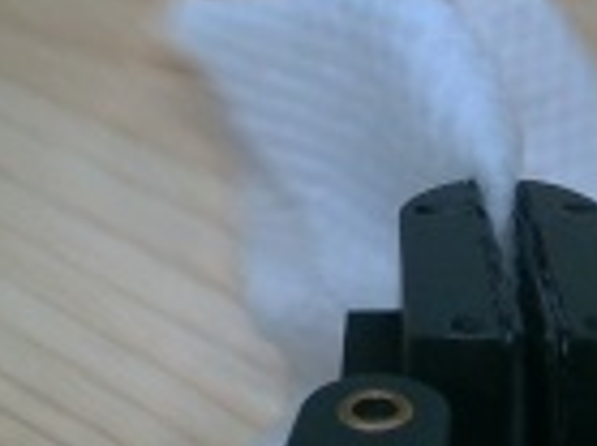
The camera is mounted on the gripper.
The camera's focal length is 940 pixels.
[INFO] the white wipe @ column 414, row 122 range from camera: 12.5 centimetres
[INFO] sensor-to-pixel column 130, row 375 distance: 13.3 centimetres
[INFO] real distance the white wipe @ column 414, row 122 to pixel column 27, row 280: 6.4 centimetres
[INFO] Distance (pixel column 362, row 362, pixel column 130, row 375): 5.8 centimetres
[INFO] pixel column 491, row 143 distance from viewpoint: 11.1 centimetres
[INFO] dist pixel column 294, row 310 to pixel column 186, row 289: 2.5 centimetres
